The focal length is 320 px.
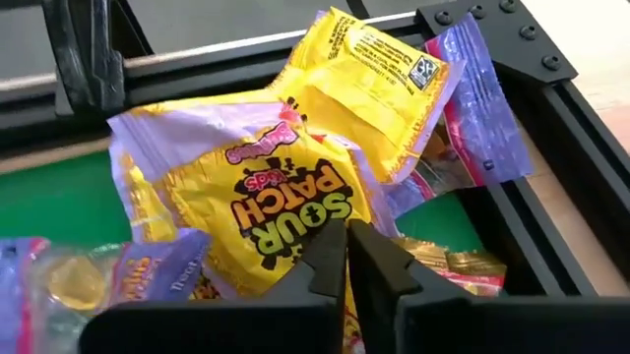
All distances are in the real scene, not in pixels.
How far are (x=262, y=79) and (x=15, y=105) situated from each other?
10.1cm

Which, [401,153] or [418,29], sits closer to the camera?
[401,153]

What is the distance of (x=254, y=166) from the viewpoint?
0.352ft

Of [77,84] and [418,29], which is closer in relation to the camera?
[77,84]

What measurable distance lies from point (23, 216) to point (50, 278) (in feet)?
0.122

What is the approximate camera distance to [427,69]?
0.130 metres

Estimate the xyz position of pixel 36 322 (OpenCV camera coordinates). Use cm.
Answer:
(-9.3, 4.7, 10.4)

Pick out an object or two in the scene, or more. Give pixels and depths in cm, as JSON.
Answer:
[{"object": "yellow packet", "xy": [266, 212], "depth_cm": 10.6}]

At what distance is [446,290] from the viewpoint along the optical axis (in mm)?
61

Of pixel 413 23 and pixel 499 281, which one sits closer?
pixel 499 281

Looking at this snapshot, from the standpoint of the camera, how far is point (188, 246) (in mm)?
104

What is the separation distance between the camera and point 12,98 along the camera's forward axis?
12.8 cm

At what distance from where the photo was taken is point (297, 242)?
0.105 m

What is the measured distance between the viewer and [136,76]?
0.442 feet

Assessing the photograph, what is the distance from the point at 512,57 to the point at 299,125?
0.118 m

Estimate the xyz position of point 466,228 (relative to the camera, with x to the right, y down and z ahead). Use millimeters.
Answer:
(64, 23, 141)

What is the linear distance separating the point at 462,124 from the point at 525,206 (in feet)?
0.143

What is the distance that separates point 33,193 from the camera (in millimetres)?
130
